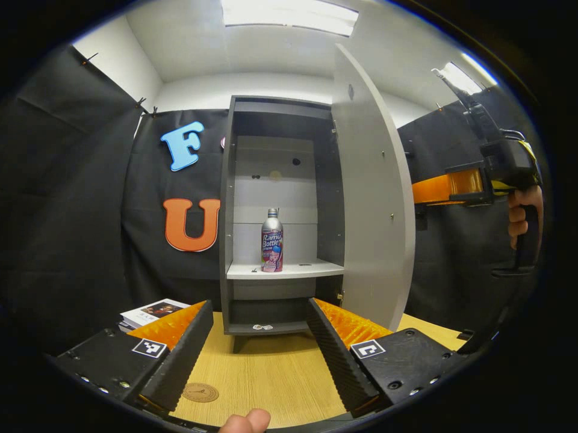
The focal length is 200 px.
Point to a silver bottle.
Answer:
(272, 240)

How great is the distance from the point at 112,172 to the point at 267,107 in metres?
0.809

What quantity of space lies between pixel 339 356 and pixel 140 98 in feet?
5.048

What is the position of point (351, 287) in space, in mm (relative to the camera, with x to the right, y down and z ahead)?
(167, 209, 454)

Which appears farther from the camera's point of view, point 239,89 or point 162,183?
point 239,89

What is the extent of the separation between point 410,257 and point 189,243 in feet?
2.775

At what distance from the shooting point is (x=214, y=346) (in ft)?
1.543

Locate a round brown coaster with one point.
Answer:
(200,392)

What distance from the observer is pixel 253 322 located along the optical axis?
0.489 metres

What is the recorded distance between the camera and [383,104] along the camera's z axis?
1.057ft

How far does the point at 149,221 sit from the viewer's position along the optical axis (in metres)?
0.753

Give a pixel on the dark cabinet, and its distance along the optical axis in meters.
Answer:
(238, 198), 0.725 meters

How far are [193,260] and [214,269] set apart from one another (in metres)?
0.107

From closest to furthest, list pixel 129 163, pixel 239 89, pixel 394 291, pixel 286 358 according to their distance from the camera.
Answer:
1. pixel 394 291
2. pixel 286 358
3. pixel 129 163
4. pixel 239 89

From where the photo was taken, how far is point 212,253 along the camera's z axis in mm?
810

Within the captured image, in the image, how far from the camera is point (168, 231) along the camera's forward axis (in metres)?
0.776

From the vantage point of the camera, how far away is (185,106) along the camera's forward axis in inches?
40.72

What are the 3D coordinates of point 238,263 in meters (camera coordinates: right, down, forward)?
(-0.181, 0.193, 0.659)

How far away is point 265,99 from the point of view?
0.514 meters

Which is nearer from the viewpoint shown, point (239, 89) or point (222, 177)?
point (222, 177)
